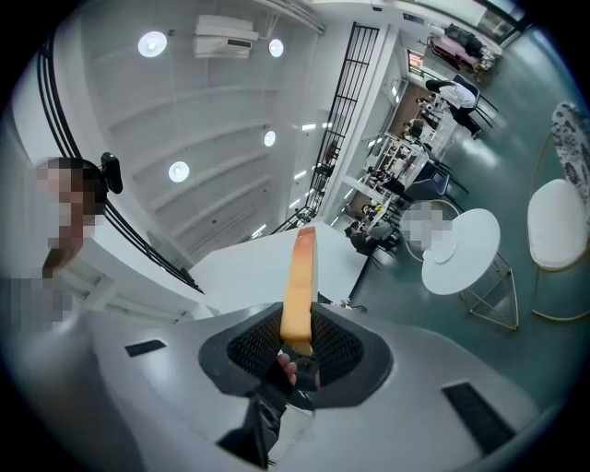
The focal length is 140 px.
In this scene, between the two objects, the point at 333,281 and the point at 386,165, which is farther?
the point at 386,165

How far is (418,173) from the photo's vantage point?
1.526 m

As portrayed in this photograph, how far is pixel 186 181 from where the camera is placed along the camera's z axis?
142.81 inches

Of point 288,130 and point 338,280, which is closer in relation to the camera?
point 338,280

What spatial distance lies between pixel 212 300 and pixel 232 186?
4.267m

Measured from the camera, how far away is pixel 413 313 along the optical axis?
4.765ft

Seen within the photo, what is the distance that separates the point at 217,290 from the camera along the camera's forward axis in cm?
287.3

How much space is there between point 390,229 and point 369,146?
4.657m

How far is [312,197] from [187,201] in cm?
530.1

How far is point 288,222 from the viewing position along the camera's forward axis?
6368 millimetres

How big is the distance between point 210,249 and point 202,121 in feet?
16.742

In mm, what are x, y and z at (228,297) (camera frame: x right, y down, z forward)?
(-1517, 1414, 2798)

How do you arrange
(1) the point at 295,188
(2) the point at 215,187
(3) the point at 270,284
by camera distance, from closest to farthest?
1. (3) the point at 270,284
2. (2) the point at 215,187
3. (1) the point at 295,188

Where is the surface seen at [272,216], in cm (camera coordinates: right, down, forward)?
(-136.8, -107.0, 805.3)

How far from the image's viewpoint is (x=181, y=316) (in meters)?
1.732

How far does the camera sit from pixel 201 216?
4.731 metres

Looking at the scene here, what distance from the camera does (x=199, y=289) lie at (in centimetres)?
283.9
